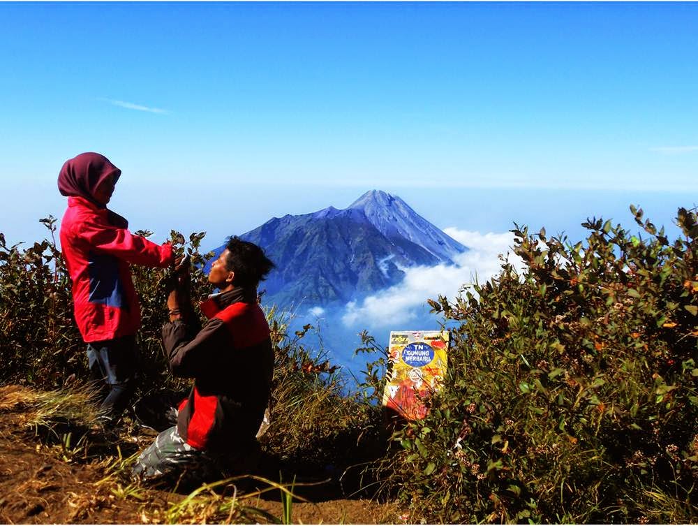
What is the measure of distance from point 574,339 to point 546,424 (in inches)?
21.0

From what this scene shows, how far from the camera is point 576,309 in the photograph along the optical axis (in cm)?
498

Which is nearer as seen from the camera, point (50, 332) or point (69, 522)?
point (69, 522)

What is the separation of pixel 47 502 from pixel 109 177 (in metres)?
2.21

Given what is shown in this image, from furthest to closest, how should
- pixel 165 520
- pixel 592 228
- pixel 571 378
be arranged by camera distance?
1. pixel 592 228
2. pixel 571 378
3. pixel 165 520

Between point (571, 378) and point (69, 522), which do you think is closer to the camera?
point (69, 522)

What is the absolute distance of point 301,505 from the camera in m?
4.61

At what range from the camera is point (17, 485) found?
12.2 ft

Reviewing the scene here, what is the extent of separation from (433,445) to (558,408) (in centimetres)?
77

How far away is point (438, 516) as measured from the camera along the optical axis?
4160 millimetres

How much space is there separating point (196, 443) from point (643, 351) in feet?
9.00

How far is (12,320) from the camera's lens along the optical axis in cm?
556

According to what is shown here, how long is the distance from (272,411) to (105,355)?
1.37 metres

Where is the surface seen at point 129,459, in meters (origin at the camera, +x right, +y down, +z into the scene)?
(-1.34, 1.19, 4.29)

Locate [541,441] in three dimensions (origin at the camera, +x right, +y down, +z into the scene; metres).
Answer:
(1.12, 1.03, 4.09)

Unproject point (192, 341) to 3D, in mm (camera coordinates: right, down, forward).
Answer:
(-904, 445, 4062)

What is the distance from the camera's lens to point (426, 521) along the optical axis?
4242 millimetres

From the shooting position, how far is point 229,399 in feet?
13.9

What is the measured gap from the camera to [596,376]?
13.4ft

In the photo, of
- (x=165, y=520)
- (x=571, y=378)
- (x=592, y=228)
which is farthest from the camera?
(x=592, y=228)

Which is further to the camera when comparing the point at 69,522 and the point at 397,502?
the point at 397,502

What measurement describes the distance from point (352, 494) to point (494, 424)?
1.28 meters

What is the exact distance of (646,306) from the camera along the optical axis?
4.00m
